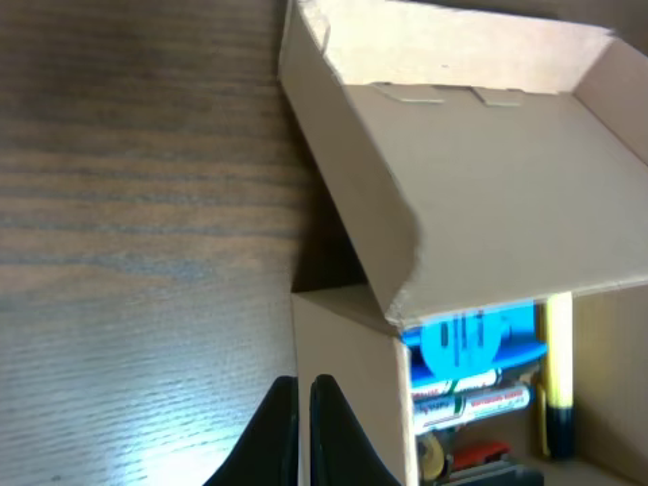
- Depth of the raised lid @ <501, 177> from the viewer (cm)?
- The camera is 20.2 centimeters from the raised lid @ <501, 177>.
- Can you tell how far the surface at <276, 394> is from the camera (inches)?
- Its depth is about 3.2 inches.
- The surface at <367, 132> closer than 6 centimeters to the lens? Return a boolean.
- False
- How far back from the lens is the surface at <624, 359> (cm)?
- The camera is 26.3 centimeters from the surface at <624, 359>.
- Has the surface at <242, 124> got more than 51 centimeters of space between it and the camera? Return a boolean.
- False
